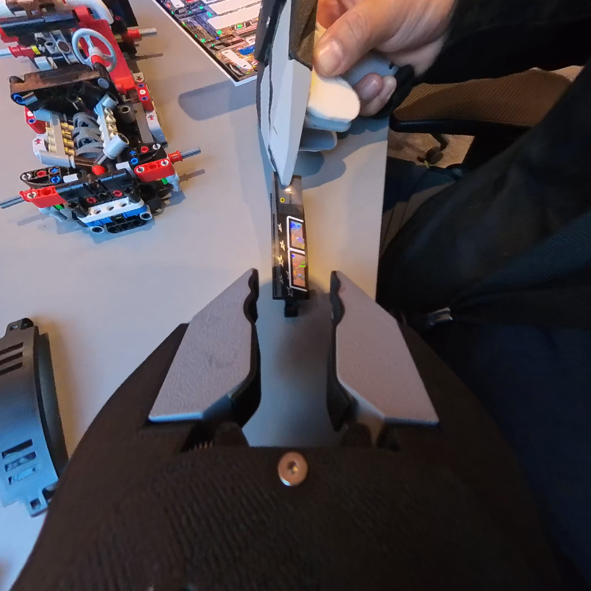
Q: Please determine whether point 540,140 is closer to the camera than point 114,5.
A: yes
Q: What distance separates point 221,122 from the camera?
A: 22.1 cm
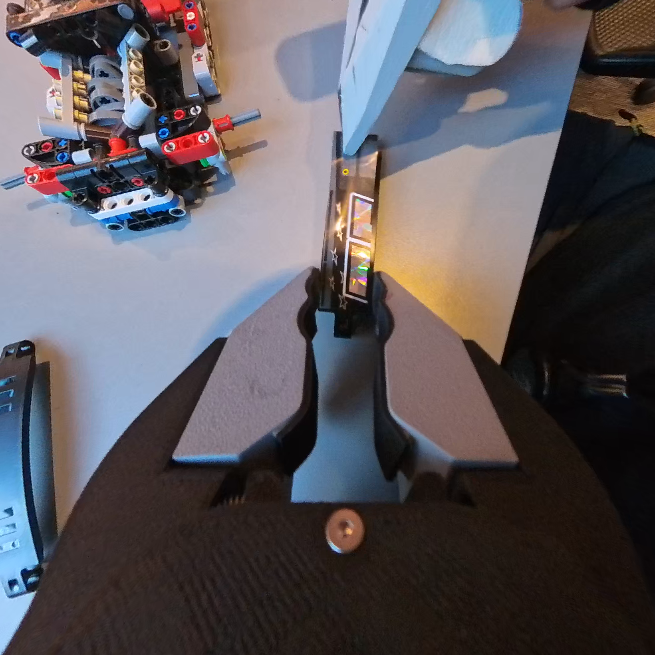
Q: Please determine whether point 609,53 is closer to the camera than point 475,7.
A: no
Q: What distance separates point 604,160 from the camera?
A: 22.1 cm
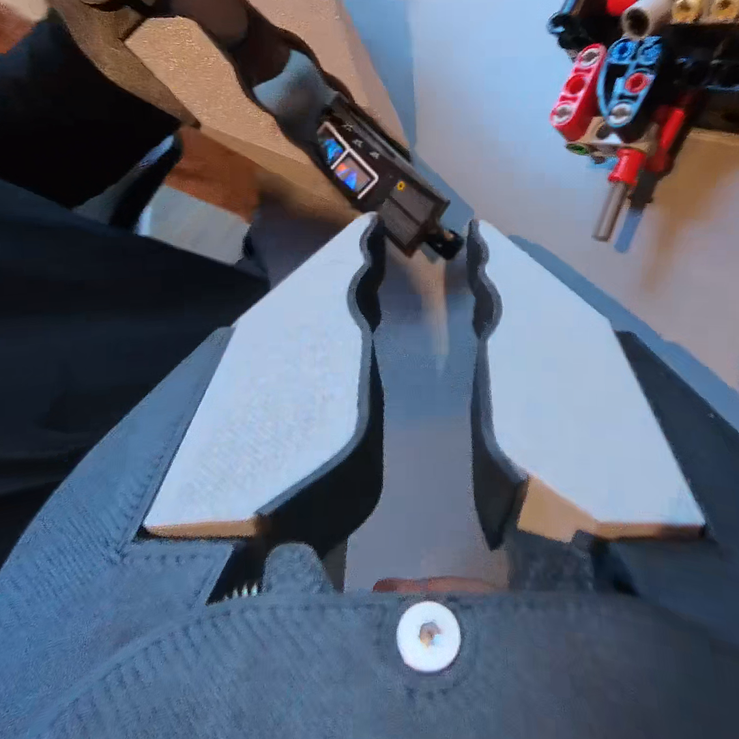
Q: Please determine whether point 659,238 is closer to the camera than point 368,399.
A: no
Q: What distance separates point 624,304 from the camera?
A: 13.0 cm
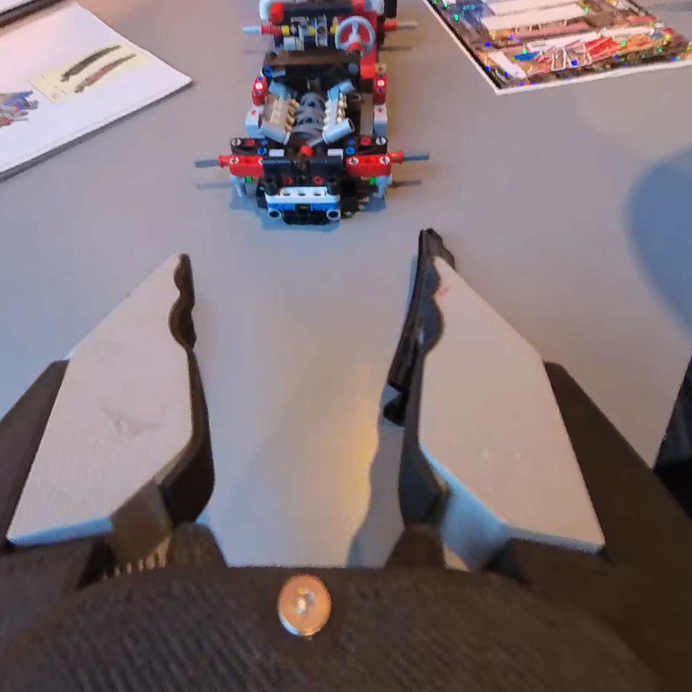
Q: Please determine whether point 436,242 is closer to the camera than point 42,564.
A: no
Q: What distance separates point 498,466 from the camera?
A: 7.4 cm
